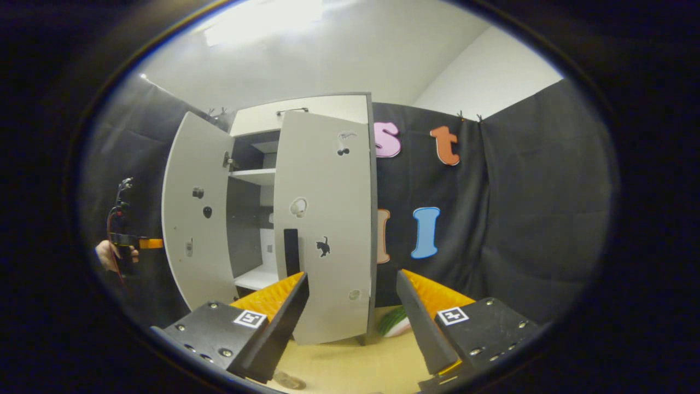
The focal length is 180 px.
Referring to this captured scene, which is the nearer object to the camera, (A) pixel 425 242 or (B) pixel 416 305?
(B) pixel 416 305

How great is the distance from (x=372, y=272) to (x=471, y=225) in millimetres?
744

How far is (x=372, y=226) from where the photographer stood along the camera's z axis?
0.476 metres

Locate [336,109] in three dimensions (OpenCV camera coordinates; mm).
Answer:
(-50, -349, 515)

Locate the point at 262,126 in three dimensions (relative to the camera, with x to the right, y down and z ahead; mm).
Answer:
(-306, -294, 502)

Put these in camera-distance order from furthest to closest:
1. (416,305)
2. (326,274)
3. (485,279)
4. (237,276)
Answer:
(485,279)
(237,276)
(326,274)
(416,305)

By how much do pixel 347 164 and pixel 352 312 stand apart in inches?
20.24

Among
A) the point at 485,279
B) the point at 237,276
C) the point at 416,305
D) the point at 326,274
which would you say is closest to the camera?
the point at 416,305

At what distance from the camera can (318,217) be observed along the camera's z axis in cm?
43.1

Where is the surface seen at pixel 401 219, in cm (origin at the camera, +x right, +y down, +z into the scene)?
(25.3, 10.4, 84.0)

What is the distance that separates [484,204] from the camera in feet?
2.790

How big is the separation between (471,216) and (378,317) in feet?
2.681

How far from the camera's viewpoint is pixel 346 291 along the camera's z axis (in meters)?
0.456

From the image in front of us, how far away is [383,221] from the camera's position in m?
0.833

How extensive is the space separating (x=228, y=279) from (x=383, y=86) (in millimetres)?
2678

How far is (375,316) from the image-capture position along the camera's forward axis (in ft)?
2.484

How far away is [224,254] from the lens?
447 mm

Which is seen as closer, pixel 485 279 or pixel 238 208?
pixel 238 208

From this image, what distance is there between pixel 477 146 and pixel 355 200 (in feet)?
3.336

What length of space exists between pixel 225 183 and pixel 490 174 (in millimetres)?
1363

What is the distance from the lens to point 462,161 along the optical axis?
876 mm

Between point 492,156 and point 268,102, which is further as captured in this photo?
point 492,156

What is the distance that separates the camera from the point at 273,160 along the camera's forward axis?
2.469 feet
